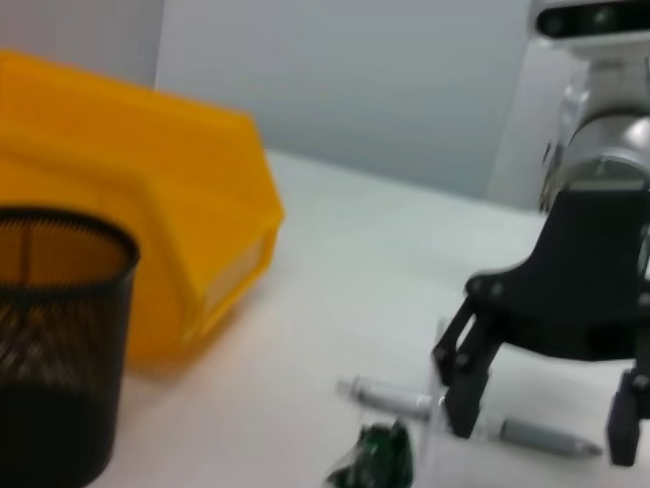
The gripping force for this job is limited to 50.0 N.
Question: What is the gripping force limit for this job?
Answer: 50.0 N

Question: From the camera, how far is pixel (175, 55) (centimeters)?
Answer: 89.4

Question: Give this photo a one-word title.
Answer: Workspace

Question: What's the distance from my viewpoint to pixel (170, 455) (centimeters)?
Answer: 39.9

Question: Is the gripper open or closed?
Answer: The gripper is open, with a gap between its two black fingers.

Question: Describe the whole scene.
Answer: A robot arm with a black gripper is over a white surface, near a grey and silver pen-like object and a small dark green item. On the left are a black mesh cup and a yellow-orange plastic bin. The picture is rather blurry, with a plain pale wall behind.

Question: Is the distance from the camera to pixel (388, 166) smaller than the distance from the camera to the point at (540, 438)? Yes or no?
Answer: No.

